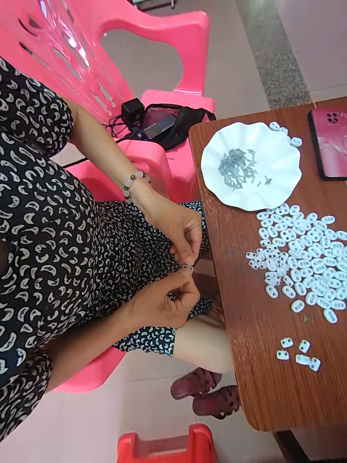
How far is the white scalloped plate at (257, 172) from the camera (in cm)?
33.6
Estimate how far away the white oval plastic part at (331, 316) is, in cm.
28.0
